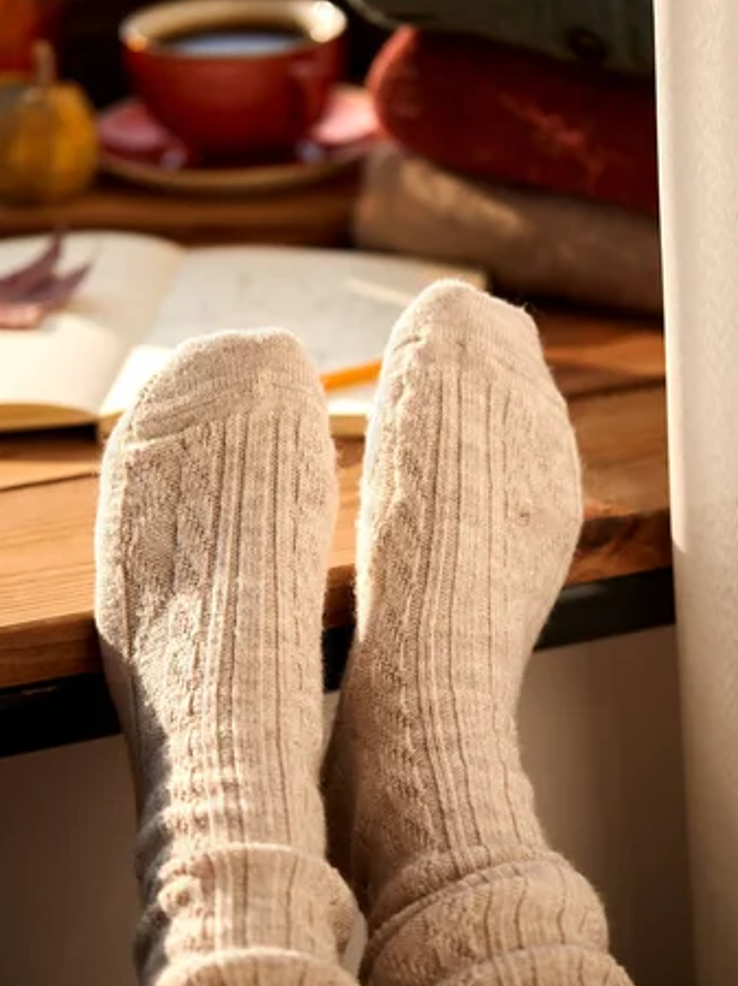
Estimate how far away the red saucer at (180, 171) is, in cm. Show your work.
Edges: (99, 150), (379, 132)
True span ≈ 18.7 cm
Span in pixels = √((379 − 99)² + (150 − 132)²) = 281 px
Focal length ≈ 1910 px
Distance from the camera = focal length × true span / span in pixels = 1910 × 18.7 / 281 = 127.1 cm
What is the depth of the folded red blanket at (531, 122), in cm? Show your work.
Edges: (367, 83), (656, 154)
True span ≈ 17.1 cm
Span in pixels = √((656 − 367)² + (154 − 83)²) = 298 px
Distance from the camera = focal length × true span / span in pixels = 1910 × 17.1 / 298 = 109.6 cm
